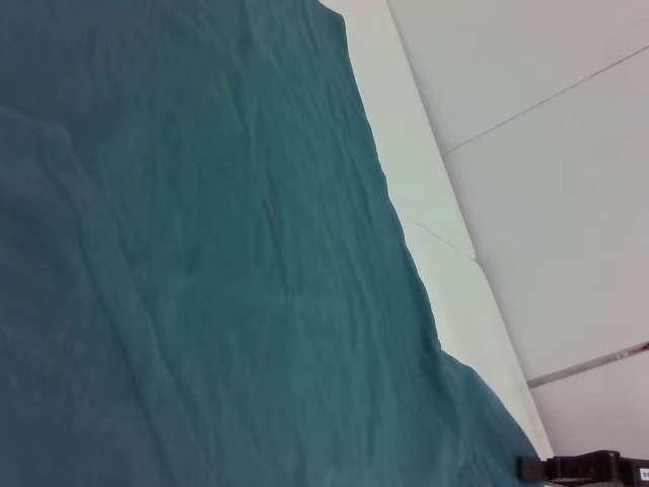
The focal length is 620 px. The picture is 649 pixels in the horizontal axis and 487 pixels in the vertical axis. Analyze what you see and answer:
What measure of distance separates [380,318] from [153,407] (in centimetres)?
26.8

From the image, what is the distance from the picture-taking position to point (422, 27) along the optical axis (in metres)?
1.053

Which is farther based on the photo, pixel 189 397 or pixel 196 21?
pixel 196 21

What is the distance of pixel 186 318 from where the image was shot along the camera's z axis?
0.307m

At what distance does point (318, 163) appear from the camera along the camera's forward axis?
53.5cm

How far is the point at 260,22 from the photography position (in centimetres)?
55.3

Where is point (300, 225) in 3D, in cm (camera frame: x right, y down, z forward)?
(-1.3, -1.6, 45.6)

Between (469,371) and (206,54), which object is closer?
(206,54)

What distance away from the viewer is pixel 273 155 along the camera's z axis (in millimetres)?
466

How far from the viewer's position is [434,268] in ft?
2.297

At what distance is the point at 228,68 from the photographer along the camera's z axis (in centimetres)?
46.6

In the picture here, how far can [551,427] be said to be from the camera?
803 mm

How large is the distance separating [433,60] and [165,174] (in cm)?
78.6

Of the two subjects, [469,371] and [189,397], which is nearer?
[189,397]

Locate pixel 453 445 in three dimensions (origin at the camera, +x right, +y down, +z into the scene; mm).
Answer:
(109, 159, 498)

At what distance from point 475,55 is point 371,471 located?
0.772 m

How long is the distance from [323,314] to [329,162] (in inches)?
6.89

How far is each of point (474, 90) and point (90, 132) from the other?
30.79 inches

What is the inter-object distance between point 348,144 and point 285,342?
11.53 inches

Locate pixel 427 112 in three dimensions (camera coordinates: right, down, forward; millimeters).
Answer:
(180, -222, 1019)

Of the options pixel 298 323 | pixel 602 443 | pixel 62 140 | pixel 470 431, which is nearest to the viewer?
pixel 62 140

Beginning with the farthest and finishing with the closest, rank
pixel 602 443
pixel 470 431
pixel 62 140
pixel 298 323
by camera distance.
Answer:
pixel 602 443
pixel 470 431
pixel 298 323
pixel 62 140

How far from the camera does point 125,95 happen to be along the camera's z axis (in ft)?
1.126
